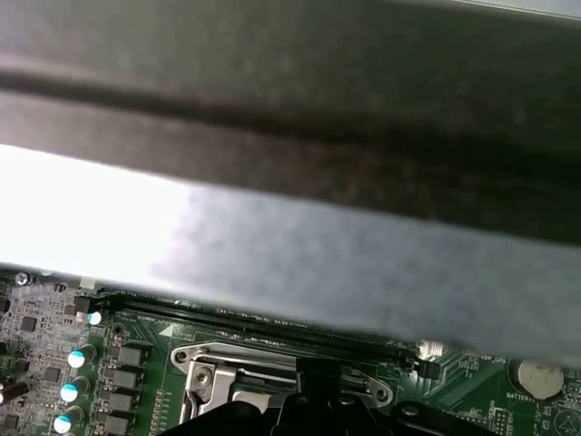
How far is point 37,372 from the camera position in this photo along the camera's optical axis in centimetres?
16.8

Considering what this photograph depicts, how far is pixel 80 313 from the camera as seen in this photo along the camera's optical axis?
0.167m

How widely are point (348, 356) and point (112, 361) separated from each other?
10.9 cm

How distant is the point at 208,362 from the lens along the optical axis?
0.163m

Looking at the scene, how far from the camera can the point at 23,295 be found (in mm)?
170

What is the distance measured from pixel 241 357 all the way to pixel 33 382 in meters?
0.099

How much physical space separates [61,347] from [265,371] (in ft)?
0.320

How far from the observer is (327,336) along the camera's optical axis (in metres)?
0.161

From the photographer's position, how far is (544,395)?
0.156 m

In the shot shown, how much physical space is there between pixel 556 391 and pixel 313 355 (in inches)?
4.24

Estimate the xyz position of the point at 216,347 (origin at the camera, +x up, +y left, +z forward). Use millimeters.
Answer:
(-57, 33, 165)

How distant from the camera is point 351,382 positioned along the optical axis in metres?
0.159

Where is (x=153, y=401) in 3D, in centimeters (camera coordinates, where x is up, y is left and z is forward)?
(-8.2, 6.3, 16.5)

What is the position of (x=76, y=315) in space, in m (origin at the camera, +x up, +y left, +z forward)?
(-0.043, 0.100, 0.167)

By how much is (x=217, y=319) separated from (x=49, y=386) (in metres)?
0.086

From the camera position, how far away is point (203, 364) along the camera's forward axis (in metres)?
0.161

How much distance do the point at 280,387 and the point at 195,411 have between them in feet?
0.127

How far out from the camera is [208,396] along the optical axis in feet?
0.525
